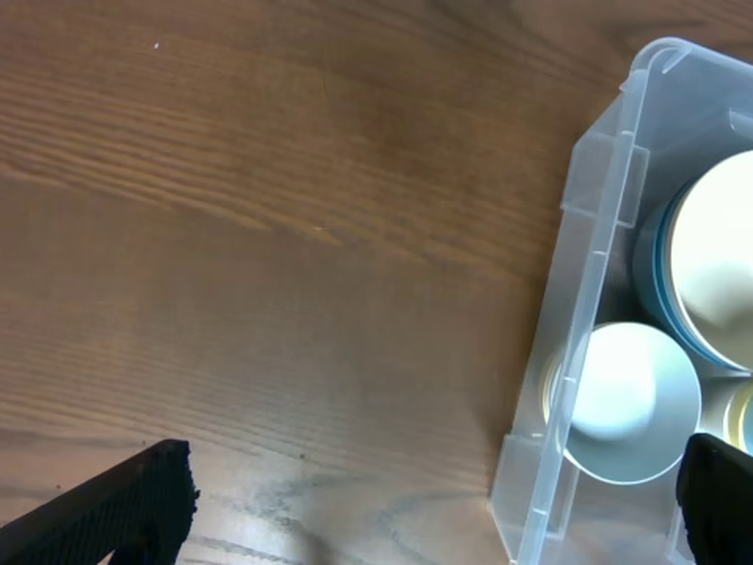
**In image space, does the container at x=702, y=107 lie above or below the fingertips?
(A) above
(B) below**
A

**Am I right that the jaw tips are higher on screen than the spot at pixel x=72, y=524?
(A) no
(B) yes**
B

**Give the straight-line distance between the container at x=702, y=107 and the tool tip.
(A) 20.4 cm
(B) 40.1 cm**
B

